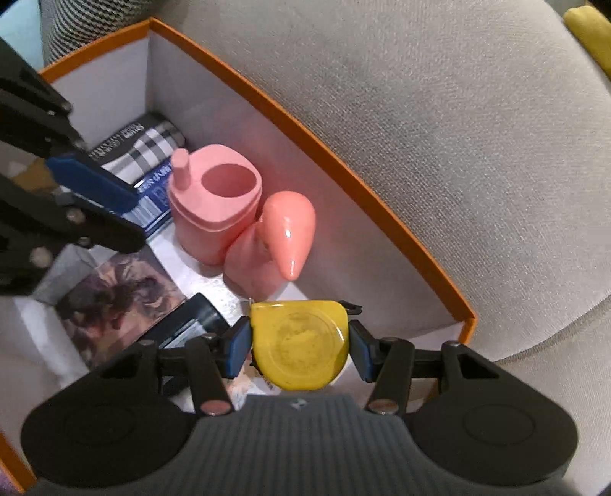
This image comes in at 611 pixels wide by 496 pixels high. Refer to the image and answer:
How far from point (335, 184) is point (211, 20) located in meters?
0.25

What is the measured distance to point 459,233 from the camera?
19.9 cm

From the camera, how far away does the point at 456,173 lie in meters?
0.18

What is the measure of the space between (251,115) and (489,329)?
272 millimetres

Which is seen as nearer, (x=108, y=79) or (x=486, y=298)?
(x=108, y=79)

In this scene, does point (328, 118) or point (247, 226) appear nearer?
point (247, 226)

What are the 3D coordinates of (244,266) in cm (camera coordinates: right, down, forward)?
(-3.5, 0.7, 17.4)

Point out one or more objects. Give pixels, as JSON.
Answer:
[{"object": "orange-rimmed box", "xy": [304, 132]}, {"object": "pink pump bottle", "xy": [267, 248]}]

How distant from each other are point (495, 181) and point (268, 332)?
182mm

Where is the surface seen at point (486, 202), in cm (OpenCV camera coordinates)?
(13.7, -3.8, 17.6)

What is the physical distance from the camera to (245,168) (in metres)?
0.17

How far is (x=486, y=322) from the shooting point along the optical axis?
22.3cm

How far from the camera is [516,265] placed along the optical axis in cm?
18.2

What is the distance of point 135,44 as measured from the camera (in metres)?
0.15

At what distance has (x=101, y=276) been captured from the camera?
0.17m

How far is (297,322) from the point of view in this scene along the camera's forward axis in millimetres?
118

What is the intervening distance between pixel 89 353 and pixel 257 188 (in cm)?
16.2
